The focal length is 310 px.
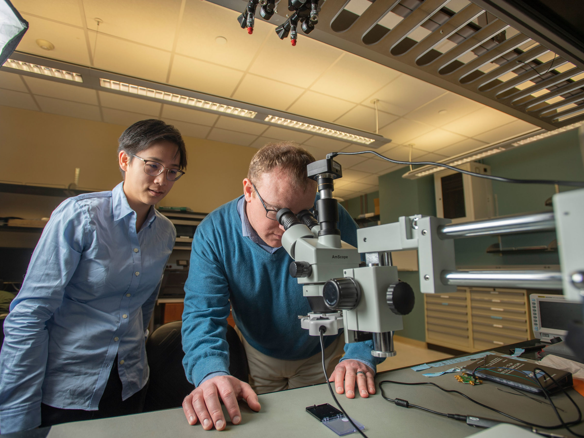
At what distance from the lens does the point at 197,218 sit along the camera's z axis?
383 cm

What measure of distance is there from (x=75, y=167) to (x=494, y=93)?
442 centimetres

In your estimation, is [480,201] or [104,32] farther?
[480,201]

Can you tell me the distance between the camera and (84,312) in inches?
39.5

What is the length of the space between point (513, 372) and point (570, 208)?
80 cm

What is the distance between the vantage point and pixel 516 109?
1033mm

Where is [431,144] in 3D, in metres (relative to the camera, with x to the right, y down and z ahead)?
(2.03, -1.09, 4.65)

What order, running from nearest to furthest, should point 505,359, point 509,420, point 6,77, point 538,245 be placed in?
point 509,420
point 505,359
point 6,77
point 538,245

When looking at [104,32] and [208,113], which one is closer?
[104,32]

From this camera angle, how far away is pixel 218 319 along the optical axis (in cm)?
95

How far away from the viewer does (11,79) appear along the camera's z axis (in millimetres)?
3099

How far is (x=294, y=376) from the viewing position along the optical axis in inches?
47.7

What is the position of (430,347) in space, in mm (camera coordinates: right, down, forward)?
(2079, 1937, 4819)

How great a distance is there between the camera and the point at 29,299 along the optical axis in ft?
2.91

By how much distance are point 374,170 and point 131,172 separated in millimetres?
5265

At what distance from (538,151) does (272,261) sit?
189 inches

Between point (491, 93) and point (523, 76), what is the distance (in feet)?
0.45

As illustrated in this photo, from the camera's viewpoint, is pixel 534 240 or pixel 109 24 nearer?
pixel 109 24

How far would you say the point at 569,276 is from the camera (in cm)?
39

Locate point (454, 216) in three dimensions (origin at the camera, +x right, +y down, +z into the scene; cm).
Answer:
(242, -4, 479)

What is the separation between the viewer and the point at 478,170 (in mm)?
4713

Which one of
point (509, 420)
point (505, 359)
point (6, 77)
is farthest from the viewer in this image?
point (6, 77)

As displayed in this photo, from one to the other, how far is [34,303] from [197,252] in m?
0.48
